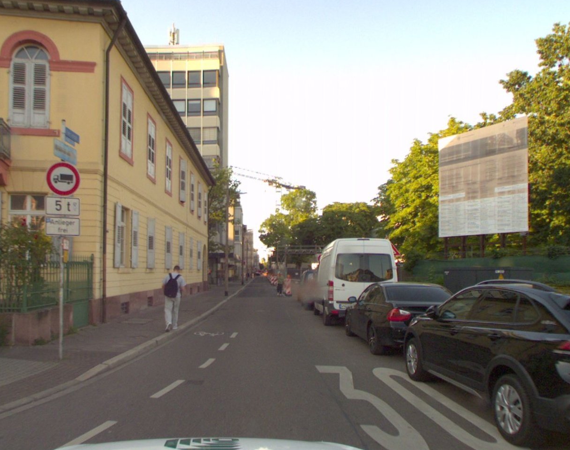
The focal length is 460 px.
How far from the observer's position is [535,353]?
448 cm

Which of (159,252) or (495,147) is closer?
(159,252)

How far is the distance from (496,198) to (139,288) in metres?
20.7

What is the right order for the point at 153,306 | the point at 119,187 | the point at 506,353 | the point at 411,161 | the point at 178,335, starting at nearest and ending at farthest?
the point at 506,353
the point at 178,335
the point at 119,187
the point at 153,306
the point at 411,161

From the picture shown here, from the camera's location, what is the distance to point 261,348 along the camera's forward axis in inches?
356

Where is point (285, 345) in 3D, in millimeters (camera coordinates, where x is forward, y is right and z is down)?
(9624, -58, 2518)

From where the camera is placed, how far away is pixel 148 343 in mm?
9119

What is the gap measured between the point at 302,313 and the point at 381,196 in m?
43.1

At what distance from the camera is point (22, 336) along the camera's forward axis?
26.6 feet

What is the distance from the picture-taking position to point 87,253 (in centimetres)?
1195

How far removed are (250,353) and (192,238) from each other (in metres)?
21.8

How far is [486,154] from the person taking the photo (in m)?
28.8

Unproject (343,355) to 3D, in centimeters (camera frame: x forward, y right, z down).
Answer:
(857, 99, 238)

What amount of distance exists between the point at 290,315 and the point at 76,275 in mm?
7659

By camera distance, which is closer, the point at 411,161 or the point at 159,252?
the point at 159,252

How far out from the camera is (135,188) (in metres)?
15.9

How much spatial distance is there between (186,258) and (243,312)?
1039 centimetres

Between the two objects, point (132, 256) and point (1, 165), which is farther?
point (132, 256)

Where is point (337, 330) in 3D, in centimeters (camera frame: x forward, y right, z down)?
(1250, 128, 281)

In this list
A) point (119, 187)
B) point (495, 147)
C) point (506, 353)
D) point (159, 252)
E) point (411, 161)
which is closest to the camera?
point (506, 353)

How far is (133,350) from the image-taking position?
8228 millimetres

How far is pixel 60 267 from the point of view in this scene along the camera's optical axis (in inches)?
389

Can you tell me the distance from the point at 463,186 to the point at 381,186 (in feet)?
96.3
